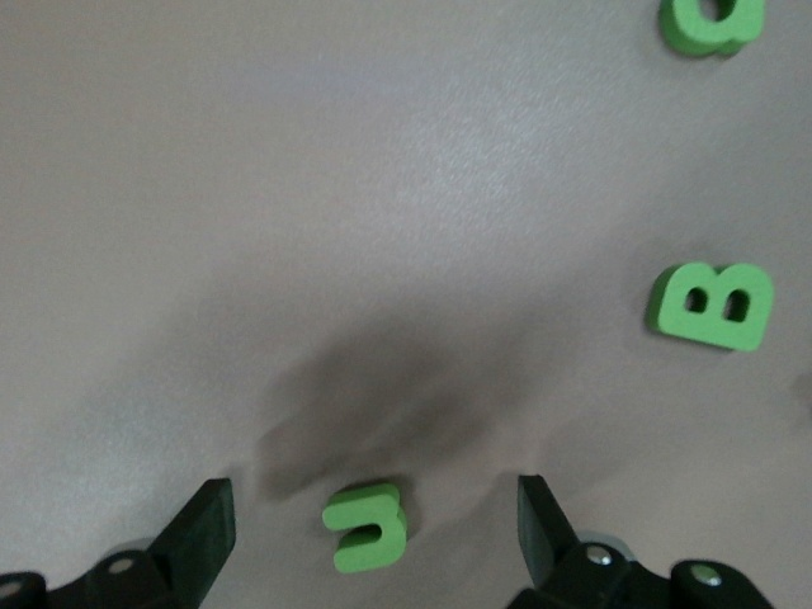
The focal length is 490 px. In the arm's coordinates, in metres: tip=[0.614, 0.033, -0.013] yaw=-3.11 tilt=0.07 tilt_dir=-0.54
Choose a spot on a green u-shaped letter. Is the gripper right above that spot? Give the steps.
Green u-shaped letter: at (366, 525)
Spot straight below the gripper: (376, 485)
Error right in the picture ≈ -0.003 m
Error up in the picture ≈ -0.012 m
Picture right, in the arm's axes = (cos(yaw), sin(yaw)) = (cos(-3.11), sin(-3.11)) = (-1.000, -0.032)
Picture up, in the arm's axes = (-sin(yaw), cos(yaw)) = (0.032, -1.000)
Move = error right × picture right + error up × picture up = -0.003 × (-1.000, -0.032) + (-0.012) × (0.032, -1.000) = (0.003, 0.012) m
Goal = tip + move = (0.614, 0.033) + (0.003, 0.012) = (0.617, 0.045) m
Distance to move = √(0.003² + 0.012²) = 0.012 m
Lined up (within 0.02 m)? 0.012 < 0.02, so yes
